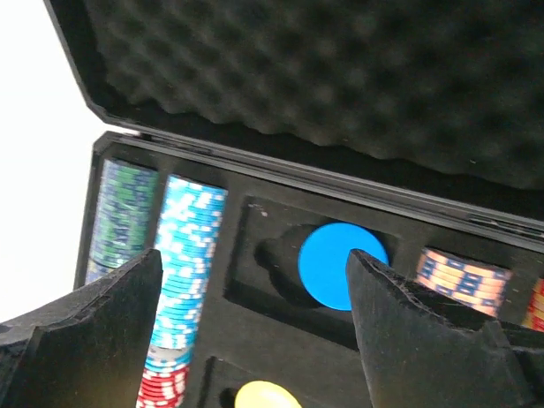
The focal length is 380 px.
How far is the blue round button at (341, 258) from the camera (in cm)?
22.2
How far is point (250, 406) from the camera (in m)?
0.254
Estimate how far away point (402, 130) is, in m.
0.189
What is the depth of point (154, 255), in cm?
13.7
